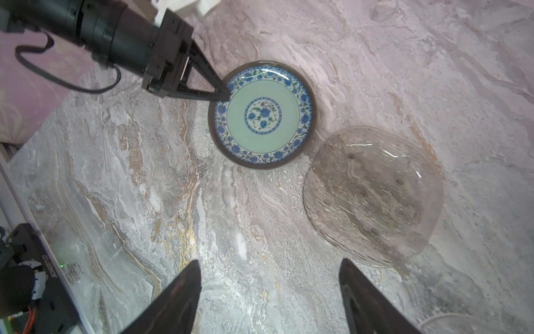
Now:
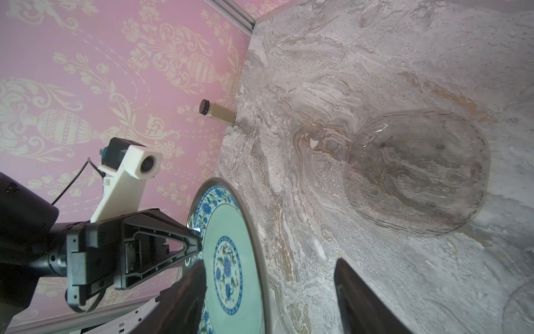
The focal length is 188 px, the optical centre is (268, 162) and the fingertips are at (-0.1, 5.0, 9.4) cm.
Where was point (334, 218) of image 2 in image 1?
[272, 215]
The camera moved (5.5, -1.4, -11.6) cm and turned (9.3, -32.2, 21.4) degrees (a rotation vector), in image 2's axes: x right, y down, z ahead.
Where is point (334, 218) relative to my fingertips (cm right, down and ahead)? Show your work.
In image 1: (272, 215)
Lens distortion: small
Corrected for the turn = (272, 215) rotated by (-9.3, 32.2, -21.4) degrees = (430, 237)
Shift in x = 430 - 334 = 96 px
Pixels from centre = 430 - 268 = 162 px
Depth = (focal length * move right - pixels from centre * move ahead) / shift = (188 * 5.5 - 162 * (-11.6)) / 96 = (1034 - (-1879.2)) / 96 = 2913.2 / 96 = 30.3 cm
Right of the camera ≈ 10.6 cm
Down from the camera ≈ 8.4 cm
From the fingertips = (right, down, depth) - fingertips = (10.6, 8.4, 30.3) - (-0.1, 5.0, 9.4) = (10.7, 3.4, 20.9) cm
Between the fingers? no
